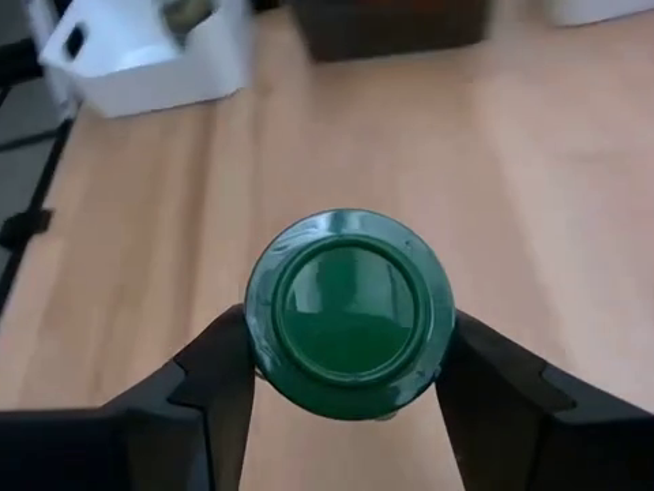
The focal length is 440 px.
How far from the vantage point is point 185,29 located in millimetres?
403

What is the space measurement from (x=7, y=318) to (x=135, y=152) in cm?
19.1

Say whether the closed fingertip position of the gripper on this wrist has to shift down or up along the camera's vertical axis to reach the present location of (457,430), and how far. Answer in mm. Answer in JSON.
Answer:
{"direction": "down", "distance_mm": 18}

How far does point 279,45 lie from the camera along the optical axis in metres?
0.48

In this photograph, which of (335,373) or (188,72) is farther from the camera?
(188,72)

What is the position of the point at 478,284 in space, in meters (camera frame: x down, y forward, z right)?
(0.025, 0.284, 0.095)

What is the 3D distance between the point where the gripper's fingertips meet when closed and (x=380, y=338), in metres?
0.03

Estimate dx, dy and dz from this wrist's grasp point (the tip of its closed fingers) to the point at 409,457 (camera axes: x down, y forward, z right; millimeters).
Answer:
(95, 130, 39)

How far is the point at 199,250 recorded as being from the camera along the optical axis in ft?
1.15

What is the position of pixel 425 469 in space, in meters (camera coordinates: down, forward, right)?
(0.119, 0.235, 0.052)

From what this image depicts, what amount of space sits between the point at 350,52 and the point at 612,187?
257mm

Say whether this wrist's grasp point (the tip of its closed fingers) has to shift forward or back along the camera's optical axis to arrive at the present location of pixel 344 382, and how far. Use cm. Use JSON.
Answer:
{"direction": "back", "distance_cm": 2.6}

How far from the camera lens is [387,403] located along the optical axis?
8.4 centimetres

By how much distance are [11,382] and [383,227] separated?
1.176 feet

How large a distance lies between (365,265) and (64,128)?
526 mm

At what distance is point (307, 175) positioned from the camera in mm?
367

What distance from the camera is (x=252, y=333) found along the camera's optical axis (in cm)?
8.9

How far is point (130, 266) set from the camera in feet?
1.17

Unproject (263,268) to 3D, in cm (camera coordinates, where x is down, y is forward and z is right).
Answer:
(0.5, 9.1, -1.3)

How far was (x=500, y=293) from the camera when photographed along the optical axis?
0.28 m

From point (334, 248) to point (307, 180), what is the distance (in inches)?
11.03

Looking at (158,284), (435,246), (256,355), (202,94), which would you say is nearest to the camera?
(256,355)

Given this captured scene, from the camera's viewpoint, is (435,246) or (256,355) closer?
(256,355)

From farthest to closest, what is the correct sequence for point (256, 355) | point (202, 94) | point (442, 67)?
point (202, 94), point (442, 67), point (256, 355)

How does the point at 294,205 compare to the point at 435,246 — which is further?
the point at 294,205

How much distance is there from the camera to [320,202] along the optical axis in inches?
13.70

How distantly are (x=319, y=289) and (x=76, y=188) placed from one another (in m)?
0.43
